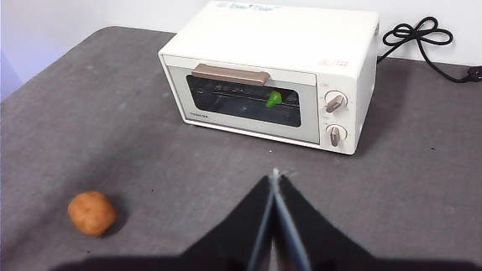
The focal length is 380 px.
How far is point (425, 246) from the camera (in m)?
0.57
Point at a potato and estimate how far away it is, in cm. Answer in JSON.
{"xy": [90, 211], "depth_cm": 60.9}
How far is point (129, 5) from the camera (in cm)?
115.2
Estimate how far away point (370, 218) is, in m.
0.61
